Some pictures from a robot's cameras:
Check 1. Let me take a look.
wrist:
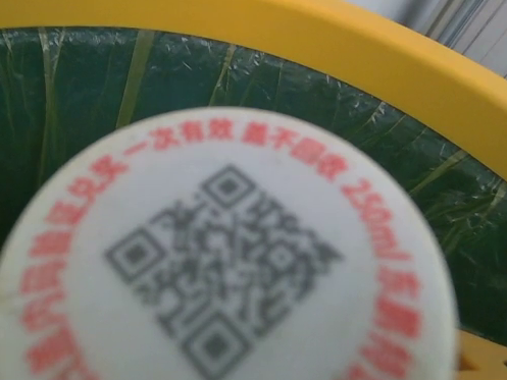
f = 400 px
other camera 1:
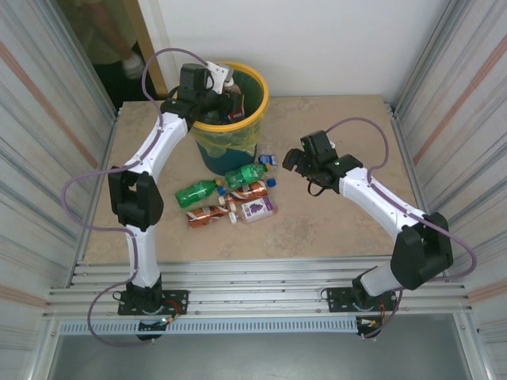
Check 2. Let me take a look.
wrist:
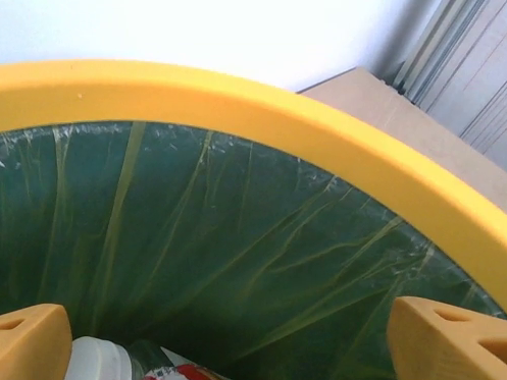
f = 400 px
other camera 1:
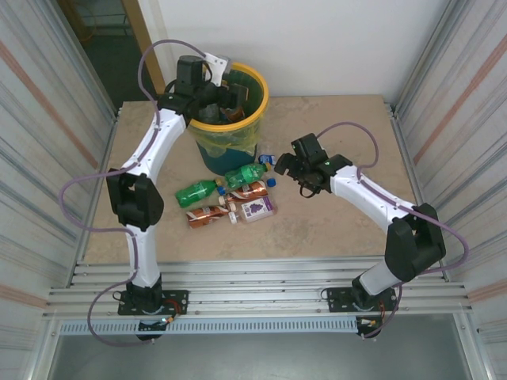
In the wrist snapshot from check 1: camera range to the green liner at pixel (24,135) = 0.12 m
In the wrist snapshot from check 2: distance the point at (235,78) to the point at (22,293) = 0.14 m
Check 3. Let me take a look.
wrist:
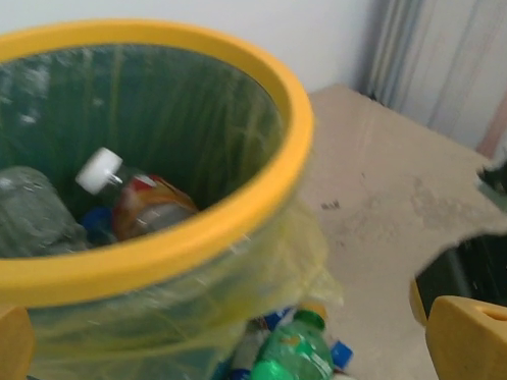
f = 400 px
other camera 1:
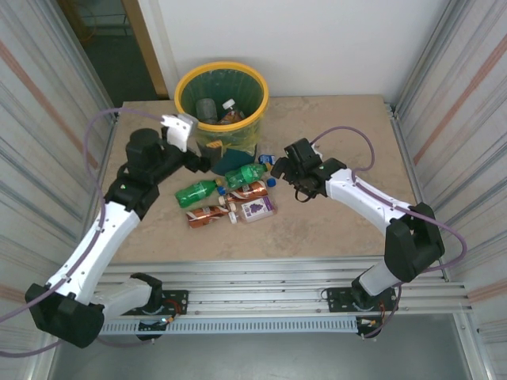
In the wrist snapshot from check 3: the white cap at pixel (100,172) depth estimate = 0.32 m
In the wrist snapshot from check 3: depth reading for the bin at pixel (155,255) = 0.15 m
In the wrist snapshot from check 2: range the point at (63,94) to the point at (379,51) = 0.73 m
